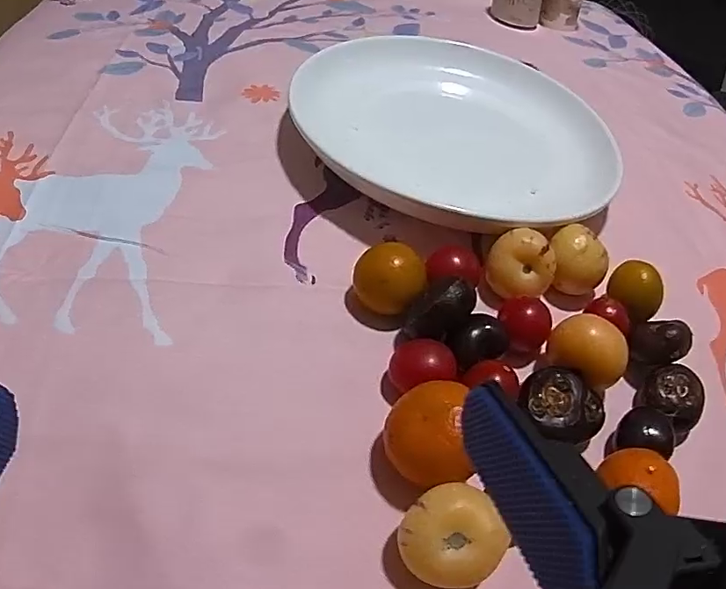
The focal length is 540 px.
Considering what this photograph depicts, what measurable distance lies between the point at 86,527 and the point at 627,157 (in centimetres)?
47.1

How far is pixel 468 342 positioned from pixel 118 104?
0.335 metres

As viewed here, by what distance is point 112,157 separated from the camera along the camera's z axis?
0.342m

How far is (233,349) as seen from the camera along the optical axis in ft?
0.847

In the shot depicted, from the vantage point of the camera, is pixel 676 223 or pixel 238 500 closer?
pixel 238 500

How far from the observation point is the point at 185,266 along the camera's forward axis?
0.947ft

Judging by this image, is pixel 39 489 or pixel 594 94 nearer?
pixel 39 489

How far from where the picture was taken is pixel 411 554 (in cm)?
18.5

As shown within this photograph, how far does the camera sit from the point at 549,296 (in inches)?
12.24

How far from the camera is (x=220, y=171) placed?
349mm

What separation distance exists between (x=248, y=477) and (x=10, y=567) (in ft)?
0.355

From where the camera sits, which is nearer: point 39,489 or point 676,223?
point 39,489

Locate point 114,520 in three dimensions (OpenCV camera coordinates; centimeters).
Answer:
(-9.5, 9.5, 19.0)

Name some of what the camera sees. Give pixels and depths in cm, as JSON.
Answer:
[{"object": "small red tomatoes", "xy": [422, 366], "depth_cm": 24.3}, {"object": "yellow fruit", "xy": [453, 535], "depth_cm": 18.4}, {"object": "pink tablecloth", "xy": [158, 362], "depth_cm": 24.5}, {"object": "orange", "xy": [422, 432], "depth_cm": 20.8}]

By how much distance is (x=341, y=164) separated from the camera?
1.008ft

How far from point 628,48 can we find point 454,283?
1.867 feet

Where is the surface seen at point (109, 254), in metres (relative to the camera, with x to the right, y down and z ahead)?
(-0.144, -0.022, 0.284)

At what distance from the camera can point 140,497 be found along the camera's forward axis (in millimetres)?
200
